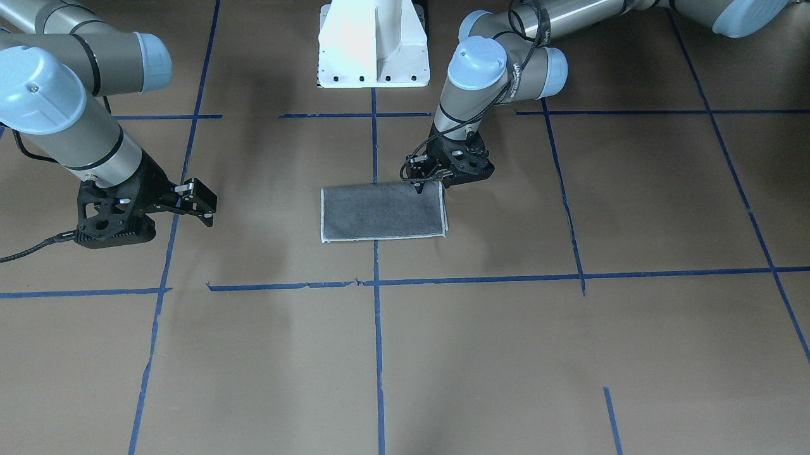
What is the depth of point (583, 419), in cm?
74.6
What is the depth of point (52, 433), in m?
0.707
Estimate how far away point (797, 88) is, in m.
1.089
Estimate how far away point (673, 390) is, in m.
0.777
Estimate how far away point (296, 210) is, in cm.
88.8
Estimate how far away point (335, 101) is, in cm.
100.9
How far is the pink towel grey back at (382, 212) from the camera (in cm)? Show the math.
Physical size ≈ 25.0 cm
Edges: (321, 214), (444, 209)
Size in pixels = sqrt((444 - 321)^2 + (214 - 209)^2) = 123 px
Focal length ≈ 440 px
Distance from the camera = focal length * physical size / size in pixels = 440 * 25.0 / 123 = 89.4 cm
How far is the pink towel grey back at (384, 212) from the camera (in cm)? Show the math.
Physical size ≈ 11.6 cm
Edges: (382, 184), (385, 239)
Size in pixels = sqrt((385 - 382)^2 + (239 - 184)^2) = 55 px
Distance from the camera = focal length * physical size / size in pixels = 440 * 11.6 / 55 = 92.8 cm
